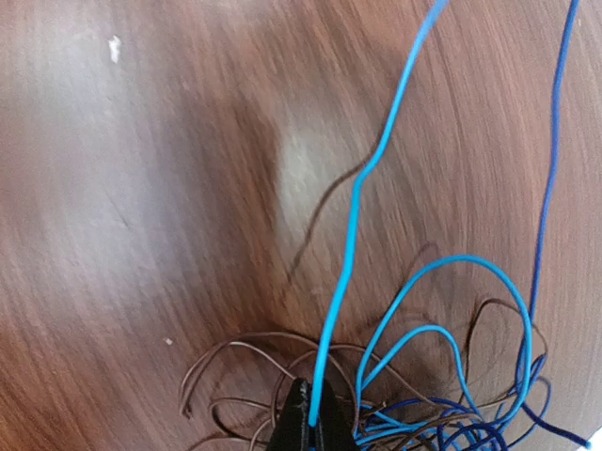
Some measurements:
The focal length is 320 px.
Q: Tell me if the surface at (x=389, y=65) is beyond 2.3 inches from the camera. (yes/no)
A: yes
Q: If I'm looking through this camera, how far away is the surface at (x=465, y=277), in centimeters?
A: 11.2 centimeters
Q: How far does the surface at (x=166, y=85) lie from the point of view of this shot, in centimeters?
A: 8.7 centimeters
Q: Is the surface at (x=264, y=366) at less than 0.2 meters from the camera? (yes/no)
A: yes
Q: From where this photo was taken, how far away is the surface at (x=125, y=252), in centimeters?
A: 9.2 centimeters
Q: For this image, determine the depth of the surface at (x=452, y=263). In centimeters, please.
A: 11.0 centimeters
